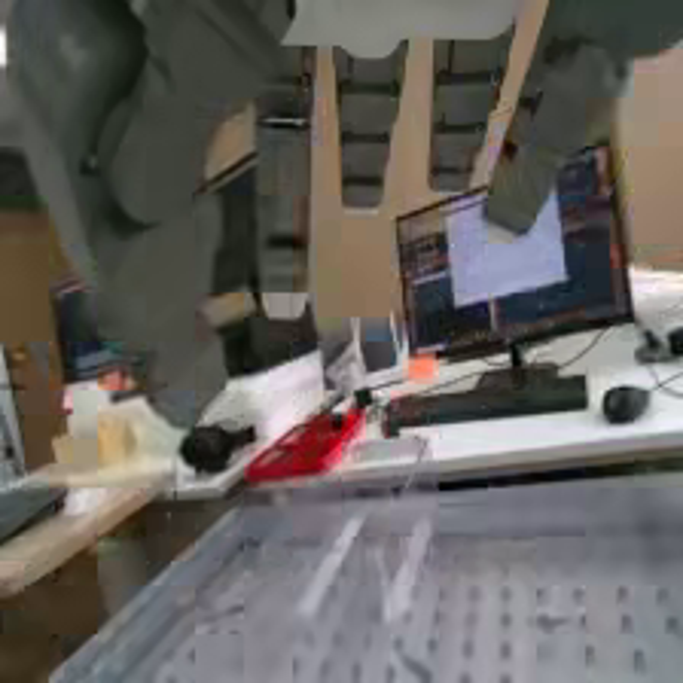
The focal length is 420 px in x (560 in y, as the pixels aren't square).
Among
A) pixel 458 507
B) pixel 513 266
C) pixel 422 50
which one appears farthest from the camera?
pixel 422 50

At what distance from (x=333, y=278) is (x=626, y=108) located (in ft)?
6.289

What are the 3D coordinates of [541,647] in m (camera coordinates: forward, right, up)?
(0.265, 0.125, -0.148)

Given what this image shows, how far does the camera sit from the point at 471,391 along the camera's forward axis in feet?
3.413

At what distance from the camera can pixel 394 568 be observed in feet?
1.213

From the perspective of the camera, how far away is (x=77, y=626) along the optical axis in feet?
7.409

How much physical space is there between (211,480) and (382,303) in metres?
2.142

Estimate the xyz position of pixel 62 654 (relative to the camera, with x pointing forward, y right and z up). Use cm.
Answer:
(206.5, -141.0, -117.8)

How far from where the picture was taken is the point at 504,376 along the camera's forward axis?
42.70 inches

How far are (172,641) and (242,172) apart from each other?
1.255 meters

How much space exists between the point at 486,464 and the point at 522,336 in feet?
1.300

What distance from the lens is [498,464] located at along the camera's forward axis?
728 millimetres

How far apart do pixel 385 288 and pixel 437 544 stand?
2639 millimetres

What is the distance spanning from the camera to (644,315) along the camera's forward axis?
38.24 inches

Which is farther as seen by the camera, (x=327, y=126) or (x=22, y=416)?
(x=22, y=416)

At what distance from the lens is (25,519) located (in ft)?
2.919

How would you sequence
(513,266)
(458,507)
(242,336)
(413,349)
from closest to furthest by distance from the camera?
(458,507)
(513,266)
(413,349)
(242,336)

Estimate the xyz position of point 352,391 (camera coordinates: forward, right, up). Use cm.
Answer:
(128.6, 1.9, -11.9)

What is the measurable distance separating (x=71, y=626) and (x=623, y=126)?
141.05 inches

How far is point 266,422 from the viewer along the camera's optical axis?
121.4cm

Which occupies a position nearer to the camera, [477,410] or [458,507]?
[458,507]

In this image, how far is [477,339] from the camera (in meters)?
1.093

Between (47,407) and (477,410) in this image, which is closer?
(477,410)
